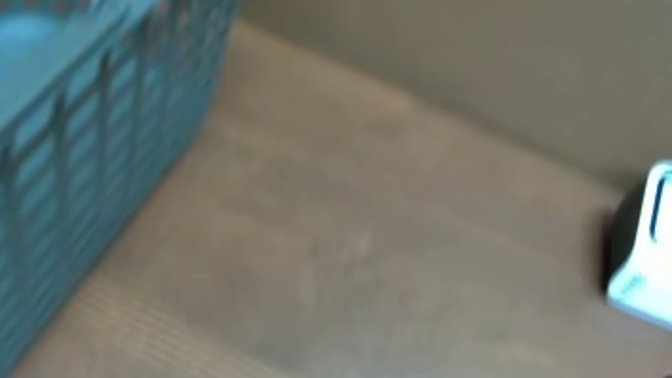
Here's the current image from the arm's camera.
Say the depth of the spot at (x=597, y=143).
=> 68.8 cm
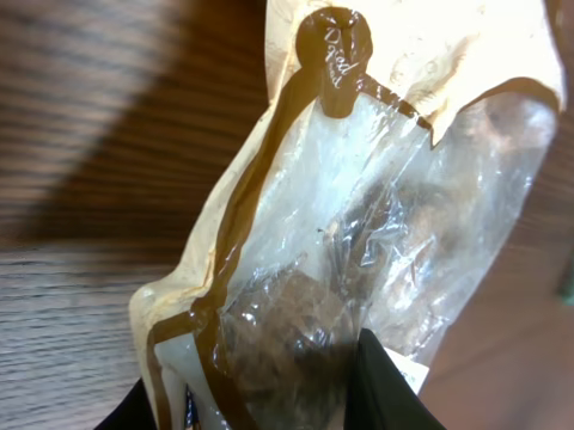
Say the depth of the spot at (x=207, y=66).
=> 10.9 cm
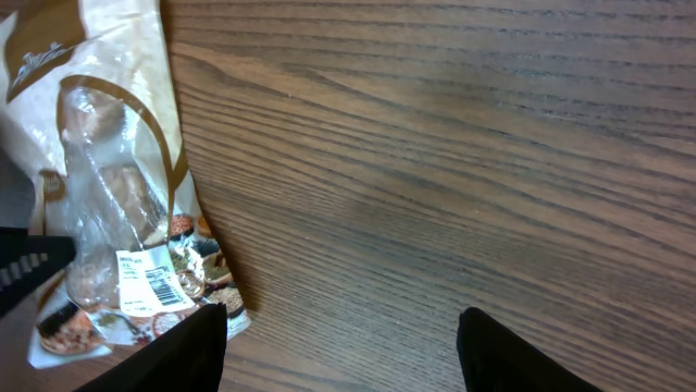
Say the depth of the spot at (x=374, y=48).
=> 16.2 cm
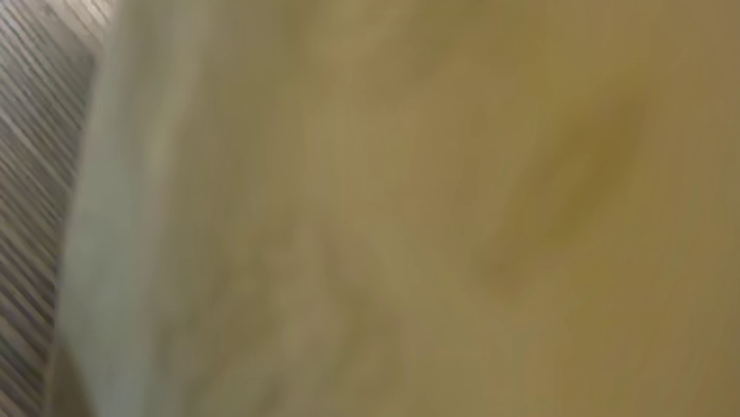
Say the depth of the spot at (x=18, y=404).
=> 17.1 cm
